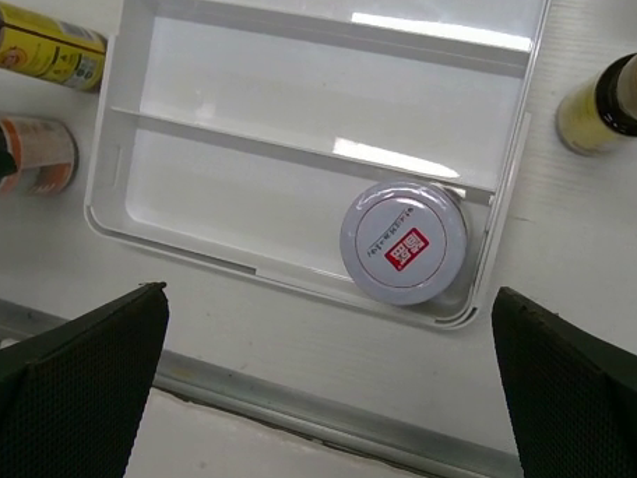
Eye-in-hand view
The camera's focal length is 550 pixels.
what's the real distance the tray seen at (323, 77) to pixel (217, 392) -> Going straight from the tray seen at (323, 77) to pixel (217, 392) covers 9.7 inches.
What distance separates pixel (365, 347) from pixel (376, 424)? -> Pixel (365, 347) and pixel (376, 424) sit about 2.3 inches from each other.
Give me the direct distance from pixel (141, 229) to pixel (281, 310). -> Straight-line distance, pixel (141, 229) to pixel (281, 310): 4.7 inches.
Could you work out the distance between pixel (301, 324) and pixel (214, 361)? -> Going straight from pixel (301, 324) to pixel (214, 361) covers 3.0 inches.
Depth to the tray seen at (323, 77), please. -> The camera's distance to the tray seen at (323, 77) comes out to 14.4 inches.
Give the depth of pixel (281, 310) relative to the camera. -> Pixel (281, 310) lies at roughly 15.7 inches from the camera.
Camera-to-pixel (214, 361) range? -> The image puts pixel (214, 361) at a depth of 16.4 inches.
